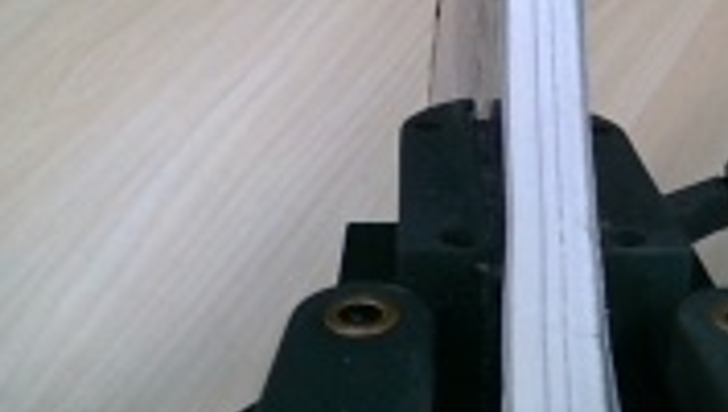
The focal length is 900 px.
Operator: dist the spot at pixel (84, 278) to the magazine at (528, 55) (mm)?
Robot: 368 mm
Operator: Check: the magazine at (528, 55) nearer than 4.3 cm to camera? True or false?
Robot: false
